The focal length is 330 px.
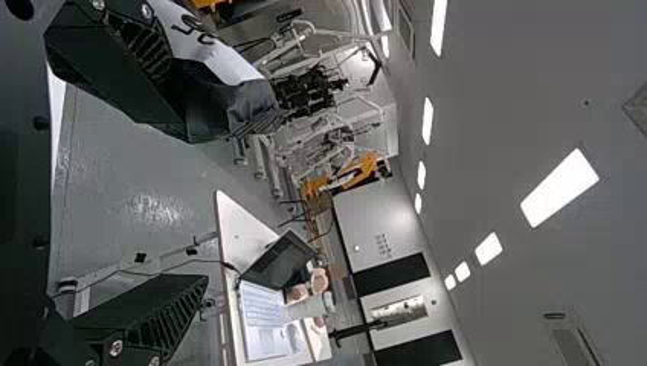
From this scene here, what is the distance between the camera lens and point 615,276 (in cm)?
245.8

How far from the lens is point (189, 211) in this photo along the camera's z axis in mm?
2304

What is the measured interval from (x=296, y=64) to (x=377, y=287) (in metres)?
6.081

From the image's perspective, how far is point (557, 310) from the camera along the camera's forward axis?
3.456 meters

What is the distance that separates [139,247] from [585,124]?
2.901 metres

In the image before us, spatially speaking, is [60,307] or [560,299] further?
[560,299]

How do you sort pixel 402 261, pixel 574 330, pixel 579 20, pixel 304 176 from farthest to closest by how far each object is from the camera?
pixel 402 261, pixel 304 176, pixel 574 330, pixel 579 20

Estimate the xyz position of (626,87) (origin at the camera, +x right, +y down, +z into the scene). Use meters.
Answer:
(1.690, -0.533, 1.868)

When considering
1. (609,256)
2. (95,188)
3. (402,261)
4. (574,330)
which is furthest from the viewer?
(402,261)

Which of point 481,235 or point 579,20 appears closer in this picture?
point 579,20

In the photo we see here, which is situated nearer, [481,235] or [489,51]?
[489,51]

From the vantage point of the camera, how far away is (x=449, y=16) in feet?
12.346

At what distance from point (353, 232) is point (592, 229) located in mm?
5840

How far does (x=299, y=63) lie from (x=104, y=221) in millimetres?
2859

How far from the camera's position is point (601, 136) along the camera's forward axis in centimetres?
215.0

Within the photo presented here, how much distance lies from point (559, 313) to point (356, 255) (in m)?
5.048

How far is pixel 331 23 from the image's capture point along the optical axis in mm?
4802

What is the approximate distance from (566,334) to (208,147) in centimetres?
397.9

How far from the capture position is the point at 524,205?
3250mm

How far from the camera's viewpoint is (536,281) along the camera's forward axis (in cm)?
376.0

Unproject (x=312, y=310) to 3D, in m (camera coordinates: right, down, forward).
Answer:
(-0.073, 0.567, 1.453)

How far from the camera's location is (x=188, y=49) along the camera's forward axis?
0.129 metres

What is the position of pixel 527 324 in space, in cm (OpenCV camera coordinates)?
(263.6, 189.8, 436.3)
